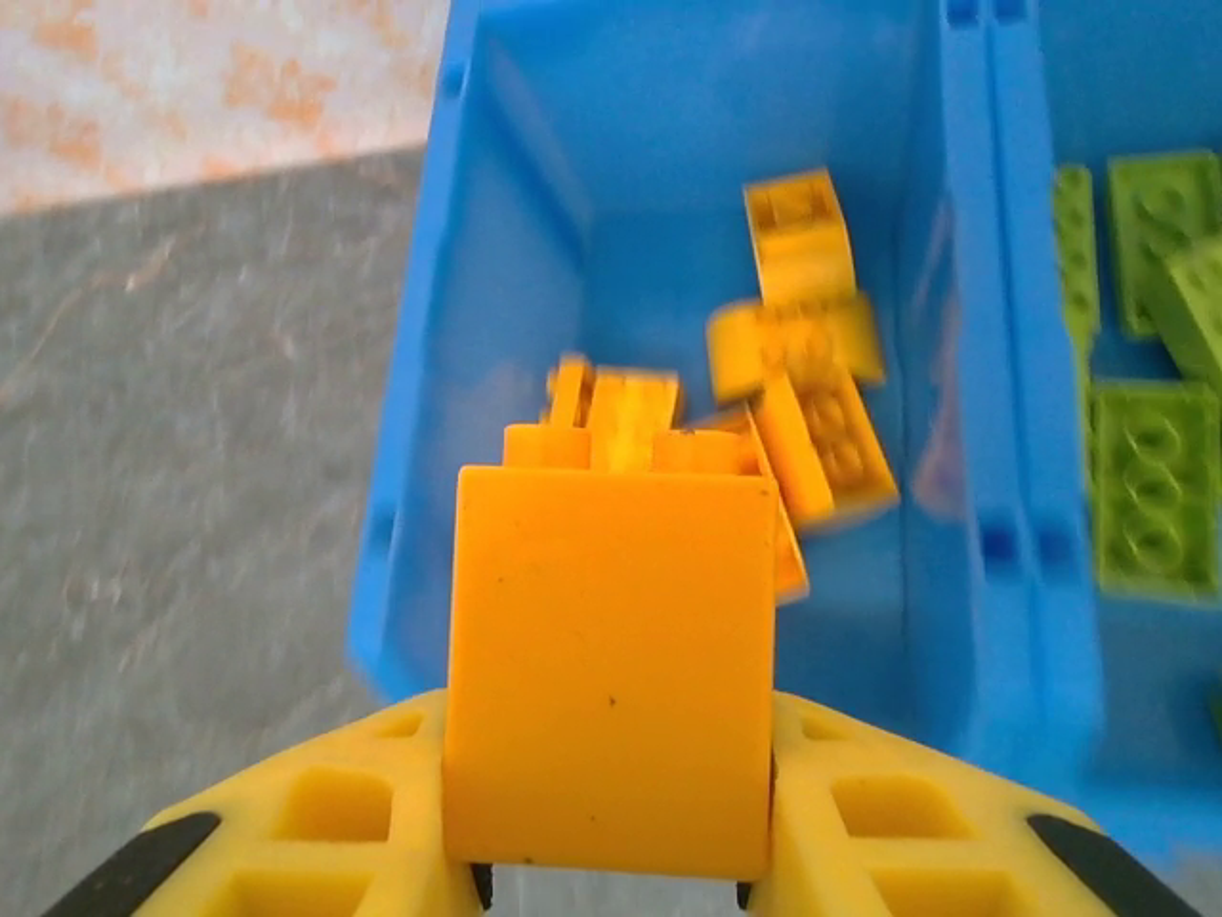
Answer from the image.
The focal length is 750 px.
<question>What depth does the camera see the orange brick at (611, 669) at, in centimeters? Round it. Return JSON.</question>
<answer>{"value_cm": 7}</answer>
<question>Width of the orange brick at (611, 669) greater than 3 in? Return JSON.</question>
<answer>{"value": false}</answer>
